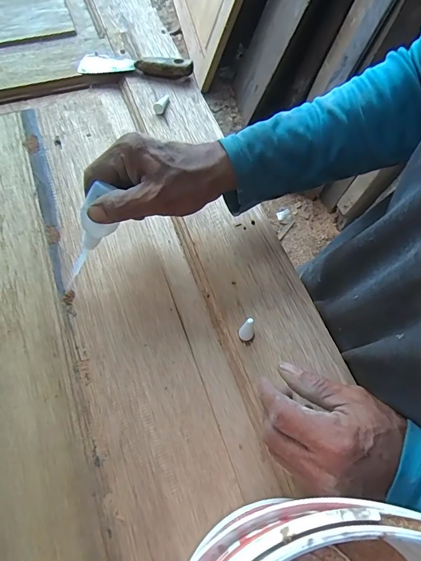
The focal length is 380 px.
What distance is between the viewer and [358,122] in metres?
0.344

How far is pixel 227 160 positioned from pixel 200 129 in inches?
7.90

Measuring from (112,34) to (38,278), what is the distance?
439 mm

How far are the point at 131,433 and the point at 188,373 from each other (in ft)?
0.236

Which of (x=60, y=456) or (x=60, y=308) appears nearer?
(x=60, y=456)

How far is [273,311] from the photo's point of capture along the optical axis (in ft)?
1.271

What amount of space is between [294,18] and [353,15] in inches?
9.07

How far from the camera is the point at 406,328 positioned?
26.5 centimetres

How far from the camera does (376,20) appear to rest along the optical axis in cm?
112.1

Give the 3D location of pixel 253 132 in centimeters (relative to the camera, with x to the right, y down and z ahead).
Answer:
(3.8, -13.2, 33.8)

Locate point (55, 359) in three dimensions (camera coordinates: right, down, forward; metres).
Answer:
(-0.147, 0.075, 0.360)

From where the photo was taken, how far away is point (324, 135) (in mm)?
346

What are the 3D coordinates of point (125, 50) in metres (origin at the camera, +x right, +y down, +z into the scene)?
(-0.130, -0.351, 0.579)

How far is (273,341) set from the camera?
0.373 metres

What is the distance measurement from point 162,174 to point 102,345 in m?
0.173

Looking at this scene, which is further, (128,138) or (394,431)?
(128,138)

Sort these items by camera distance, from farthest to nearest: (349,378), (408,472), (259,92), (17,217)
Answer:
(259,92), (17,217), (349,378), (408,472)

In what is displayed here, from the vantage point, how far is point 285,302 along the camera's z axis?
15.51 inches

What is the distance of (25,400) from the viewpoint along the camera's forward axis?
0.343 meters

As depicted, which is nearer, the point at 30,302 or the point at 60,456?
the point at 60,456

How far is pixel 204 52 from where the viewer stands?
1.814 meters

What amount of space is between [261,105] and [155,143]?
5.055ft

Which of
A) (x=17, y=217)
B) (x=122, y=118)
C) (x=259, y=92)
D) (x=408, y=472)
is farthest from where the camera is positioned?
(x=259, y=92)
